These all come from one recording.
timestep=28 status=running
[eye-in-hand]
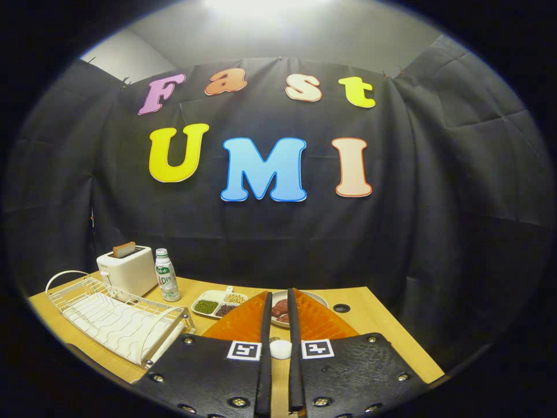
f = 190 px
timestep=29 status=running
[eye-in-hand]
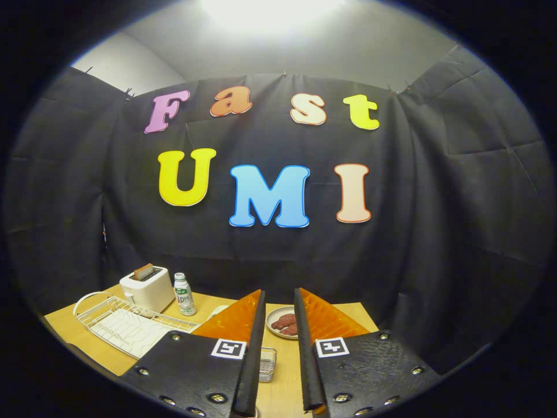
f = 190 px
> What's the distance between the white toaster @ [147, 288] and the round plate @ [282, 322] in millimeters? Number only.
476
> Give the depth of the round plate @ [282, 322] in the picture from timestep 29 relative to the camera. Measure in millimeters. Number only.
540
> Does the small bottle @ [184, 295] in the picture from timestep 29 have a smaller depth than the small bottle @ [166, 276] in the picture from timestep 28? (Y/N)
N
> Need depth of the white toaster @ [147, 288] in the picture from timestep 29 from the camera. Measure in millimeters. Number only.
464
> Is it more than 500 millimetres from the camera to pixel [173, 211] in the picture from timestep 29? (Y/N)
Y
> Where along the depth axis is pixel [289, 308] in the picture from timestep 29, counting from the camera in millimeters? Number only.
642
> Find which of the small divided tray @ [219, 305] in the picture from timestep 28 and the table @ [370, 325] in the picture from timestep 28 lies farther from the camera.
small divided tray
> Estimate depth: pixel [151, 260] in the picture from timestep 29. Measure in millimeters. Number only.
789
